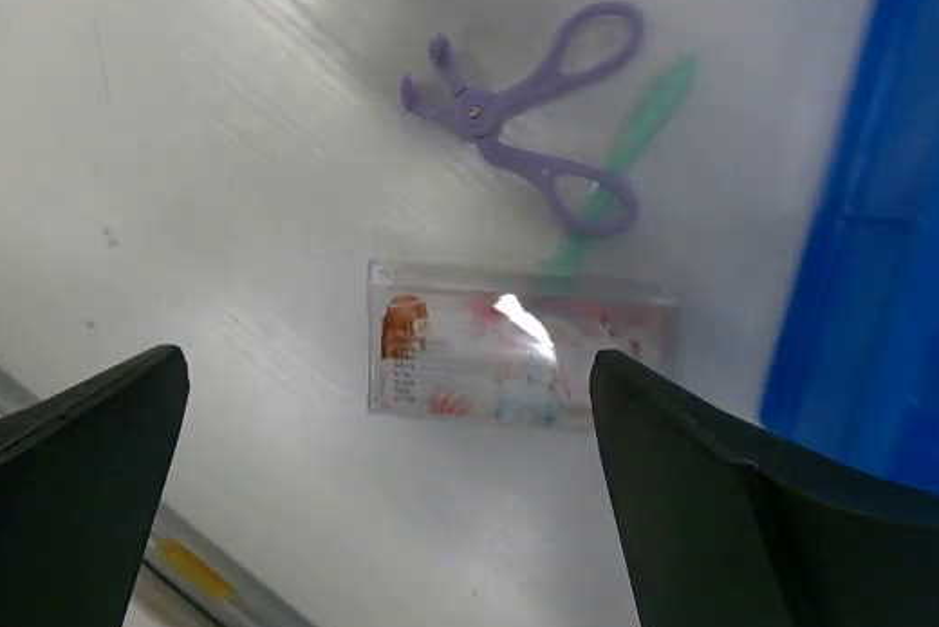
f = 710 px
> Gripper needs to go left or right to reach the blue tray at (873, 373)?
Right
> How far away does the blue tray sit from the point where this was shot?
Approx. 0.192 m
